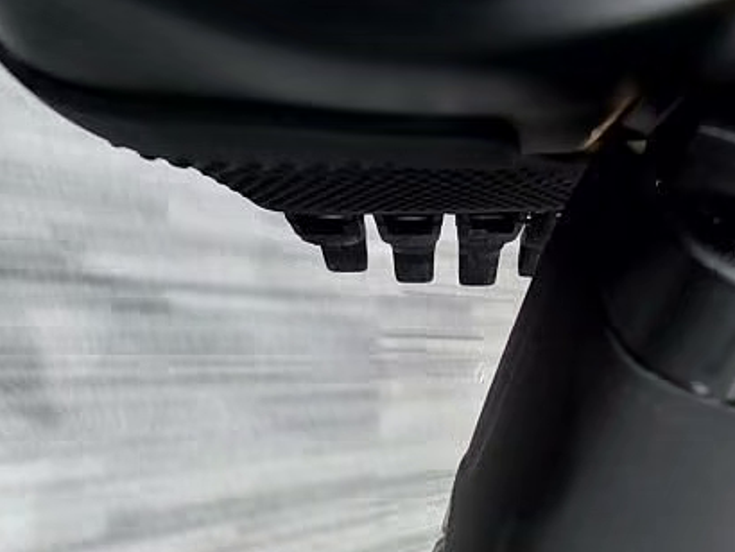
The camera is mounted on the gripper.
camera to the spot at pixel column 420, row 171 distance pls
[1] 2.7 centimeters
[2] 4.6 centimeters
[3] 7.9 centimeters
[3] 7.9 centimeters
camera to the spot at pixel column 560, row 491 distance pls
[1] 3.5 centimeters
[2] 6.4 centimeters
[2] 6.4 centimeters
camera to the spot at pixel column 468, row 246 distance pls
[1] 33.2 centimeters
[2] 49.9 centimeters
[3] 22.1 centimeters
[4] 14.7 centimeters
[4] 14.7 centimeters
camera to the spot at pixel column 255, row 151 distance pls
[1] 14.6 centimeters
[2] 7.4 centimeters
[2] 7.4 centimeters
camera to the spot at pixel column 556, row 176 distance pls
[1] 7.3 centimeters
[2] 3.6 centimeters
[1] 7.3 centimeters
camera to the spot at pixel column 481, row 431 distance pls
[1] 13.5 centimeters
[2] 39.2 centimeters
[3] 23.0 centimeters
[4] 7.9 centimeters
[4] 7.9 centimeters
